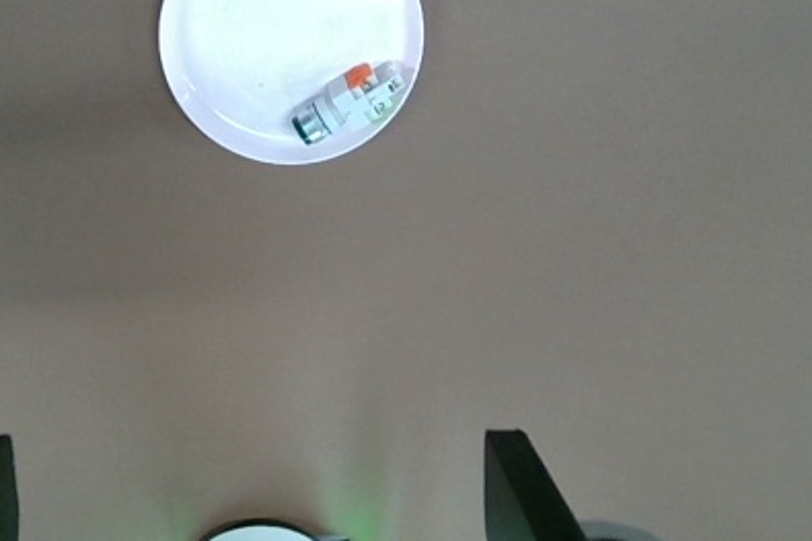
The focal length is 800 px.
Tell me the along-axis distance from the gripper's tips to the pale pink plate located at (255, 31).
A) 8.6 inches B) 16.3 inches C) 4.6 inches D) 30.9 inches
-> B)
in the cam frame, jaws up or down toward the pale pink plate located at (255, 31)
A) down B) up
-> B)
